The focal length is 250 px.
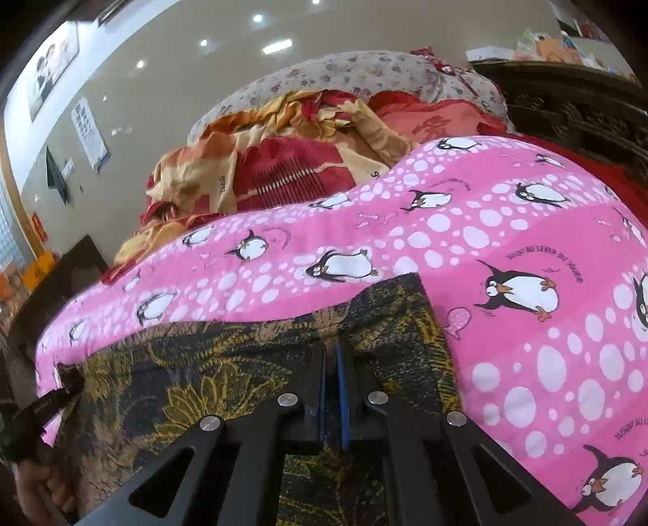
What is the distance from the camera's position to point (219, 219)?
351 millimetres

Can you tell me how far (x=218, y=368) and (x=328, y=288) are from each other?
0.085 m

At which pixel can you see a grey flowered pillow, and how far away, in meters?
(364, 75), 0.538 meters

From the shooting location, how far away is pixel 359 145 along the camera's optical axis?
1.746 feet

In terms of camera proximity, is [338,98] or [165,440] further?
[338,98]

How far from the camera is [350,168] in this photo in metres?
0.506

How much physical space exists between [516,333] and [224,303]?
198 millimetres

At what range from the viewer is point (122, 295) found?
0.242 m

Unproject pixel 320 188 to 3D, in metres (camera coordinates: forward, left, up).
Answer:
(0.508, 0.012, 0.210)

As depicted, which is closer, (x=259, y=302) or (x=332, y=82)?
(x=259, y=302)

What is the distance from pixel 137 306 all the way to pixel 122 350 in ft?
0.285

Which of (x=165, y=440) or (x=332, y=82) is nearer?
(x=165, y=440)

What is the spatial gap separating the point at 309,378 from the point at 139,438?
13.5 centimetres

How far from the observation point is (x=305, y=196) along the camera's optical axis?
1.694 ft

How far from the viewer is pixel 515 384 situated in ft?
0.287

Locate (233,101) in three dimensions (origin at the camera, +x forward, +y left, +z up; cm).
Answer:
(60.0, 29.5, 59.1)

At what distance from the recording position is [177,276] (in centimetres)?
24.6

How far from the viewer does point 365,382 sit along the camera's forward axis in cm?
8.8
